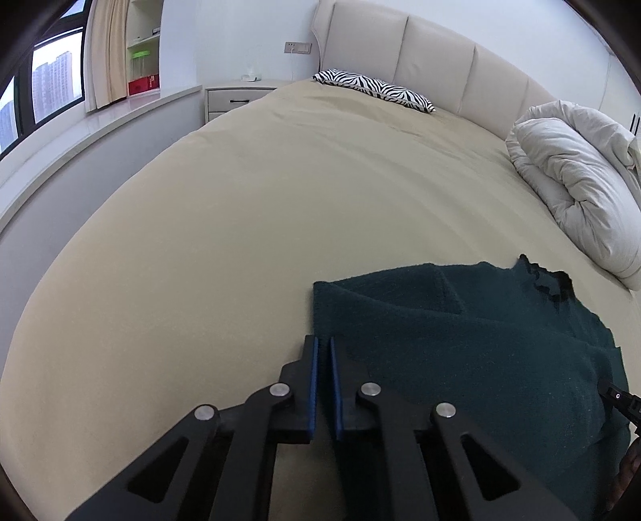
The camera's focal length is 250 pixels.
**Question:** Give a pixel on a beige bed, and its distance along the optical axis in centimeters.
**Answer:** 240,209, 18.8cm

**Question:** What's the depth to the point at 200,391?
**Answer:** Maybe 9.8cm.

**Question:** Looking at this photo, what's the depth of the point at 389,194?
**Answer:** The depth is 23.9cm.

